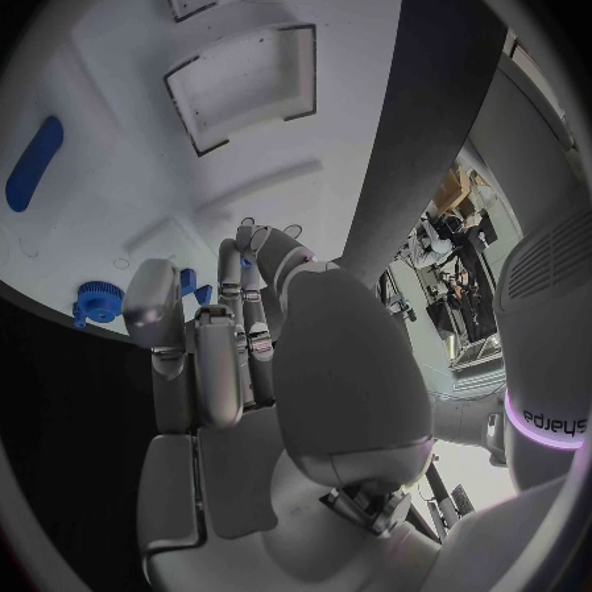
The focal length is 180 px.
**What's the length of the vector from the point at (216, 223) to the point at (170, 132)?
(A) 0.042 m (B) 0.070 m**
(B) 0.070 m

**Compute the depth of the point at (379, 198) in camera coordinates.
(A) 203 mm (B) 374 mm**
(A) 203 mm

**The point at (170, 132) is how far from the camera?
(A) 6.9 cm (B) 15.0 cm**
(A) 6.9 cm

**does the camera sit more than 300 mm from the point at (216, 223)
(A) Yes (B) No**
(B) No

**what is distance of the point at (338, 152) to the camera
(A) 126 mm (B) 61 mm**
(A) 126 mm

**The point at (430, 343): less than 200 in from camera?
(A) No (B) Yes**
(B) Yes

